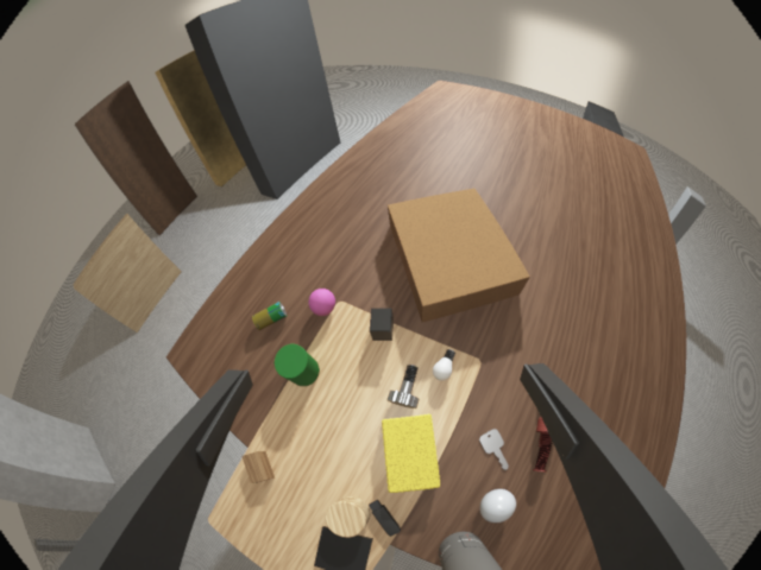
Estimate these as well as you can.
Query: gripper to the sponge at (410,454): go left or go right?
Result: Right
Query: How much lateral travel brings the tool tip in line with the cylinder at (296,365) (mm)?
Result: Left by 106 mm
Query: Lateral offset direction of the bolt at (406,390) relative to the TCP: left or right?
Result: Right
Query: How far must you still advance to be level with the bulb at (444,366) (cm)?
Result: Approximately 19.7 cm
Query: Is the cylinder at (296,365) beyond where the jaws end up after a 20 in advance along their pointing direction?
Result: No
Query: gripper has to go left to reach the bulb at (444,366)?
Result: No
